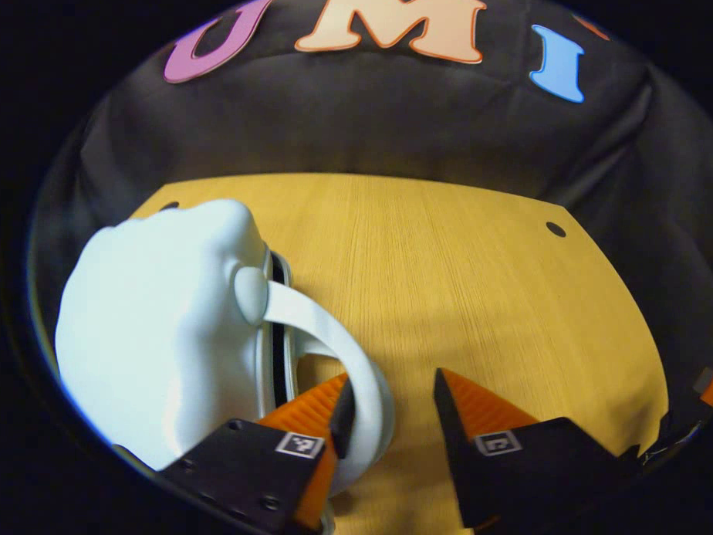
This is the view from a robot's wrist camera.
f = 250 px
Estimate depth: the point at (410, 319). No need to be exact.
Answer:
267 millimeters
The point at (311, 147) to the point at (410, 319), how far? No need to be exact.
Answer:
435 millimeters
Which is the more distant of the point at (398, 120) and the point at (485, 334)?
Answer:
the point at (398, 120)
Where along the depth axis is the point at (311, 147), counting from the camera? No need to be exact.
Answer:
462 millimeters
